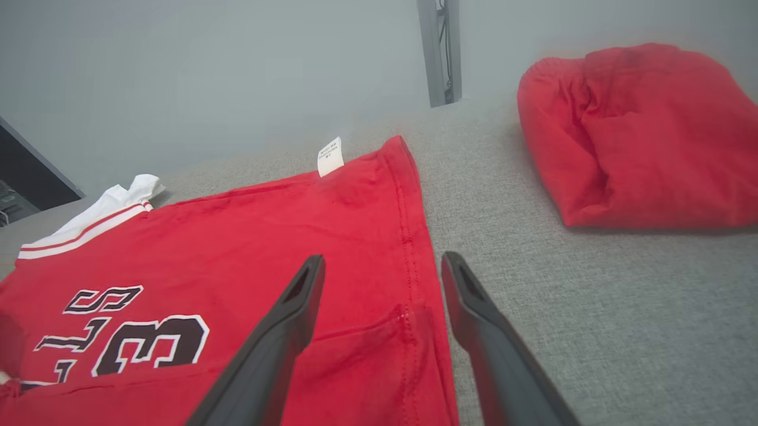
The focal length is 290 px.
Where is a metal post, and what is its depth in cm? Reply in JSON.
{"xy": [434, 53], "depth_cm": 55.5}
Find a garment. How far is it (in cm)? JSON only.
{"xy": [296, 236], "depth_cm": 22.1}
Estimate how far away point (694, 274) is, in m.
0.144
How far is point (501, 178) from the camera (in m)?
0.221
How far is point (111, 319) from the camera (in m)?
0.205
